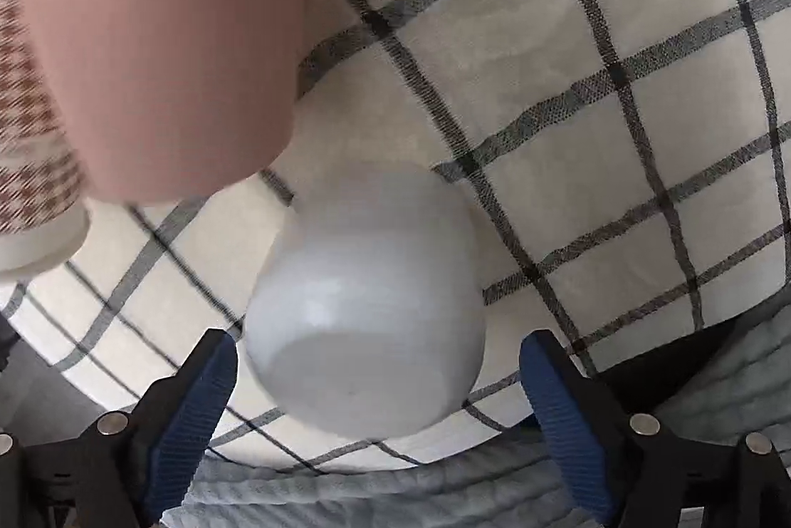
If the white cup at [365, 322] were picked up and set down at the houndstooth paper cup at [9, 206], which way would it have moved across the image: left or right?
(A) left
(B) right
Answer: (A) left
With the gripper fingers opening to 8 centimetres, is the white cup at [365, 322] too wide to fit between them?
(A) Yes
(B) No
Answer: (B) No
If the robot picked up the white cup at [365, 322] and carried it over to the houndstooth paper cup at [9, 206], would it move up or down in the image?
(A) down
(B) up
Answer: (B) up
